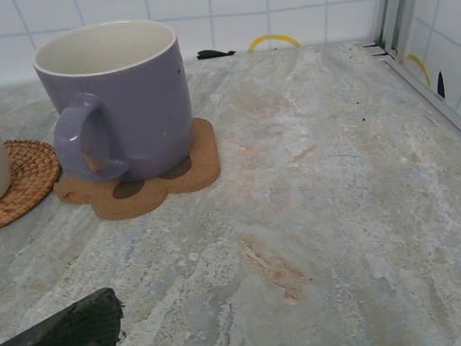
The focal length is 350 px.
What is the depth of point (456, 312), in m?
0.19
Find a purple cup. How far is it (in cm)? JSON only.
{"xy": [113, 80], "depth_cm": 19.5}
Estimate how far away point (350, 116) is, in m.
0.32
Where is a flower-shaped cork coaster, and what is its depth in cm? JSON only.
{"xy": [115, 200], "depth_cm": 24.2}
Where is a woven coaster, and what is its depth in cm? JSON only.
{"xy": [35, 168], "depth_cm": 26.8}
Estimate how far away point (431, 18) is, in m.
0.43
